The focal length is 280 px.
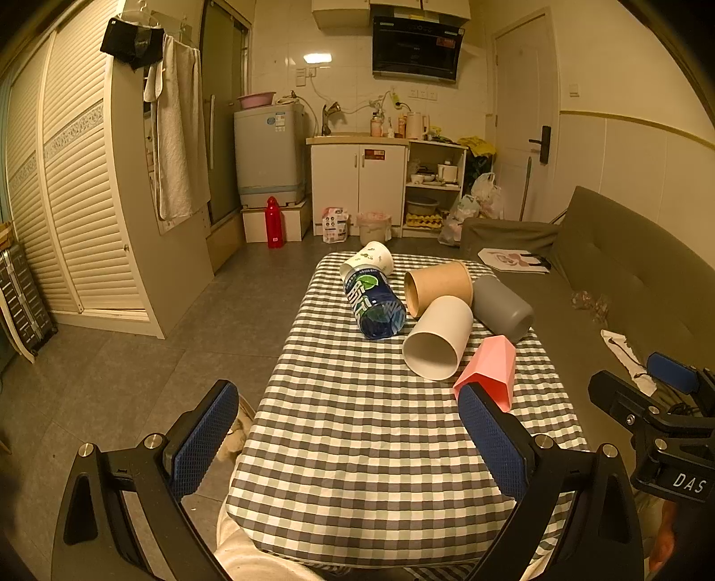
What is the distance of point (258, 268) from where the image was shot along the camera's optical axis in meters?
1.70

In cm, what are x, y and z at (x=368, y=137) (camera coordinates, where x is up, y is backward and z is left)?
(121.7, -172.3, -15.5)

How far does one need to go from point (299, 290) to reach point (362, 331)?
114.6cm

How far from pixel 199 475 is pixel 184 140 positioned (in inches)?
58.01

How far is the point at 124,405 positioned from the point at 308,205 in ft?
6.20

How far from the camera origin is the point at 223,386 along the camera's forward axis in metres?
0.10

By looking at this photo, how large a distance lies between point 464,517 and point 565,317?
0.89 m

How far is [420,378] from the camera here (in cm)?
32.0

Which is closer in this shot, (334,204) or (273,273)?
(273,273)

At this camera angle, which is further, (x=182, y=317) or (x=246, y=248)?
(x=246, y=248)

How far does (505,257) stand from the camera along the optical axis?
1105 mm

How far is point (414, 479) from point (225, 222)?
6.435ft

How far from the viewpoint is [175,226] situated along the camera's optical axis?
3.733 ft

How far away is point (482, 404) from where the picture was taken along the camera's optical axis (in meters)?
0.09

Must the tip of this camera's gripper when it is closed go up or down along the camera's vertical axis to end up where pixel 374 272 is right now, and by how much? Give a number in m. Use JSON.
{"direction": "up", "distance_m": 0.084}

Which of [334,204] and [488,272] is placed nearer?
[488,272]

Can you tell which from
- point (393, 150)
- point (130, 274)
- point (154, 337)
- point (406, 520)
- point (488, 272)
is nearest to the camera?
point (406, 520)

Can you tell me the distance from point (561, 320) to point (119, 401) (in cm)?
168.6

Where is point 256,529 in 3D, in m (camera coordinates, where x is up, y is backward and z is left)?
(-0.189, -0.166, 0.076)

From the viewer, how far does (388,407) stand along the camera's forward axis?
28.5 centimetres

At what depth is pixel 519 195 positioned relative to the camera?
157.0cm

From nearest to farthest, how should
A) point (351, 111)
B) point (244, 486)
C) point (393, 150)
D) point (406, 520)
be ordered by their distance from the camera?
point (406, 520) < point (244, 486) < point (393, 150) < point (351, 111)

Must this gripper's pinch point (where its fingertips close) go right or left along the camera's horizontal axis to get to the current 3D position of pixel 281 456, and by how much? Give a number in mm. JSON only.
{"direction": "left", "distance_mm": 63}

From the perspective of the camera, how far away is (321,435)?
254mm

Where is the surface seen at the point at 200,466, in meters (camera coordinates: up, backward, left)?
(-0.053, -0.070, 0.048)

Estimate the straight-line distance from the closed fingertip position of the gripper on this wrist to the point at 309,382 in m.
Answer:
0.20

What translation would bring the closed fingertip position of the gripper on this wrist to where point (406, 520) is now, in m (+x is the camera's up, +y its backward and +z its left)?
(-0.146, -0.046, -0.051)
